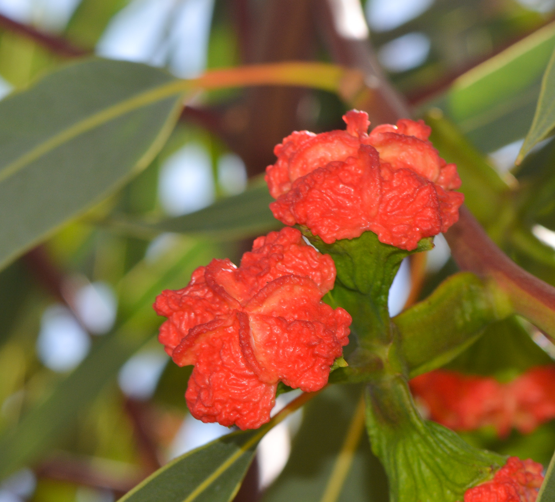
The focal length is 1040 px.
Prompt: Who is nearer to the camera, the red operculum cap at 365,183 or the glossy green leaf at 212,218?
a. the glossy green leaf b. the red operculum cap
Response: b

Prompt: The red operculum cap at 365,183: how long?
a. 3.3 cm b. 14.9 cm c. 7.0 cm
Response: a

